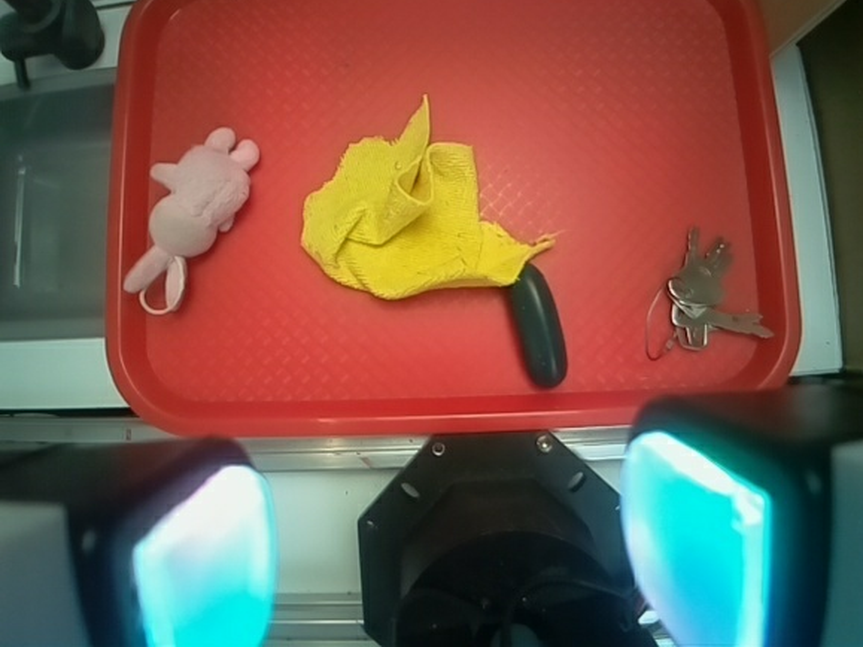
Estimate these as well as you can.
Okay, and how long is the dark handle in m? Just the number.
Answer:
0.072
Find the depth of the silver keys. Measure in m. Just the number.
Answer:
0.289
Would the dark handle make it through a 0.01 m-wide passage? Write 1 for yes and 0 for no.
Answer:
0
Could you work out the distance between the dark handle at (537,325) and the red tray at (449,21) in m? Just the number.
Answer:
0.203
